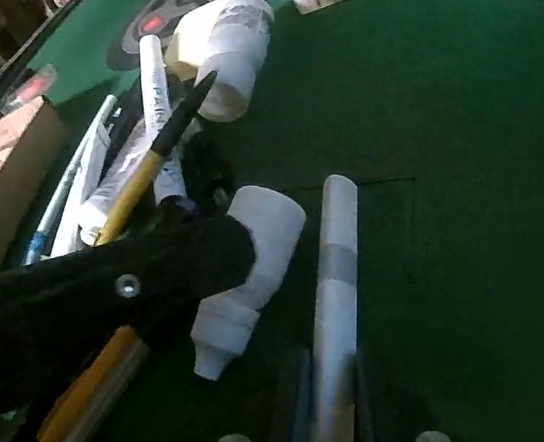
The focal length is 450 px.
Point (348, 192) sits 0.156 m from the camera.
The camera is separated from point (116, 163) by 0.234 m.
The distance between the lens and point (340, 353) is 0.118 m.
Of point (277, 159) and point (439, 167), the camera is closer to point (439, 167).
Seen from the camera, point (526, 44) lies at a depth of 0.165 m.
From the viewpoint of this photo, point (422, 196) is 0.148 m away.
